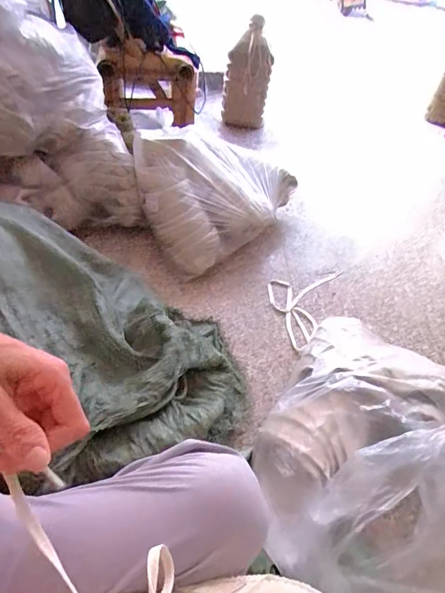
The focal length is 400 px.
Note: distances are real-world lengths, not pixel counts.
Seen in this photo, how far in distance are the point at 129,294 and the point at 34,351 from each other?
0.676 meters

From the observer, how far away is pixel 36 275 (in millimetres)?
836

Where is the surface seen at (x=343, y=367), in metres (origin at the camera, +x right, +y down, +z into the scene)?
(0.233, 0.137, 0.769)

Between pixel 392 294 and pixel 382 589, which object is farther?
pixel 392 294

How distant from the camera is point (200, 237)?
1.053 metres

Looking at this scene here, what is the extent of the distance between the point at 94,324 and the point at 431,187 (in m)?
1.365

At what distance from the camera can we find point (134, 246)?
1.177 metres

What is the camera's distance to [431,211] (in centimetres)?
142.0

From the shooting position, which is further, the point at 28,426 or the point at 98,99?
the point at 98,99

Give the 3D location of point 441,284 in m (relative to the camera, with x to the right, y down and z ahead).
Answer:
(0.642, -0.034, 1.171)

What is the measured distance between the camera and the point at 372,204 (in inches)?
57.47

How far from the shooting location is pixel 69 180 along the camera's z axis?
3.438 feet

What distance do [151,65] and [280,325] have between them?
102.6 cm

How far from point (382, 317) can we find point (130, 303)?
66.5cm

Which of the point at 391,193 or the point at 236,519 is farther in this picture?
the point at 391,193

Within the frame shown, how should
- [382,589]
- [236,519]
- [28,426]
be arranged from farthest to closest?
[382,589] > [236,519] > [28,426]

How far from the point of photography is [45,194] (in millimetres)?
1073

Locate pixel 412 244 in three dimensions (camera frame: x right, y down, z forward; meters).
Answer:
(0.615, -0.167, 1.292)

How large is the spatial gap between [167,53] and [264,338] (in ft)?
3.404

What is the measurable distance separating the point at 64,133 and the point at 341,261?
849 mm

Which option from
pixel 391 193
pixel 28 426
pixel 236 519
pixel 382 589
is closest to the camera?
pixel 28 426

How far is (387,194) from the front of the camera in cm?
149.5

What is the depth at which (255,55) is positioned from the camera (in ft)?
5.151
